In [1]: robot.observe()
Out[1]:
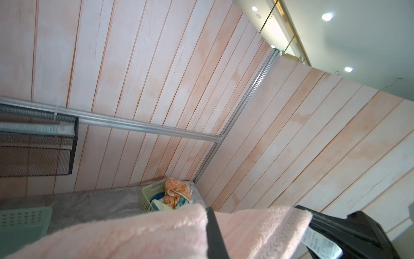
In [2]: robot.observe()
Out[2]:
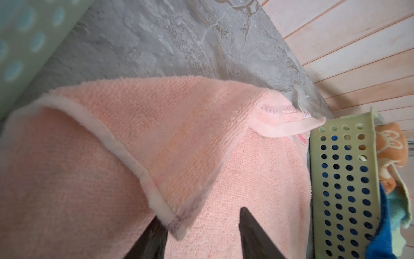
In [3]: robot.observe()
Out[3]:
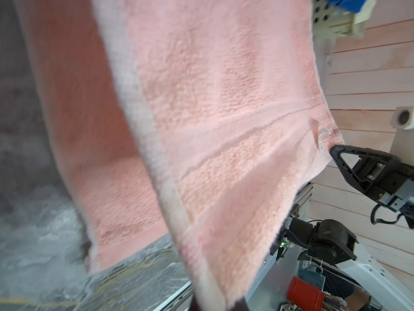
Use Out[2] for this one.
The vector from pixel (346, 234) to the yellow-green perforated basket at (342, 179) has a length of 0.076 m.
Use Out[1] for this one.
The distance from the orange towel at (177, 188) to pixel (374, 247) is 0.763 m.
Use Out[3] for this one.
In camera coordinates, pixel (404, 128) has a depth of 0.238 m.
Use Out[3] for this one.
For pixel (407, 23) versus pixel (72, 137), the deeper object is pixel (407, 23).
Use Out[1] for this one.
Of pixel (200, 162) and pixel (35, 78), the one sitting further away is pixel (200, 162).
